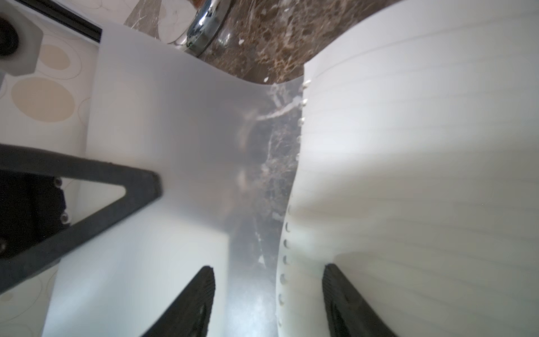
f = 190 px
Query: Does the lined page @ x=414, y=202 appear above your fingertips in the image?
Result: yes
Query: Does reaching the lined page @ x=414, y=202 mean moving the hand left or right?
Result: right
